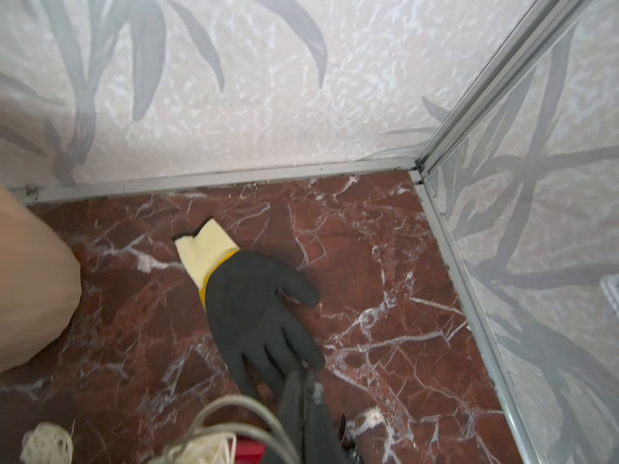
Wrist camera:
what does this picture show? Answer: A dark coated work glove lying on a marble-look floor near a corner between patterned walls.
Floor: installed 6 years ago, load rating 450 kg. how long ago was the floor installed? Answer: The floor was installed 6 years ago.
What's the camera depth reading for the spot at (69, 162)? (Unit: millimeters) Answer: 352 millimeters
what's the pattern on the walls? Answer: Grey leaves and stems
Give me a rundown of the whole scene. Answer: A dark work glove with a pale cuff and yellow trim lies on a reddish-brown, white-veined floor in the corner of a room. The light walls have a grey leaf pattern and pale trim along the bottom. A rounded beige object is at the left edge, with a blurry pale cord or loop and something red at the bottom.
From the camera's viewpoint, is the spot at (386, 302) closer in than the black glove at (259, 313)? Answer: no
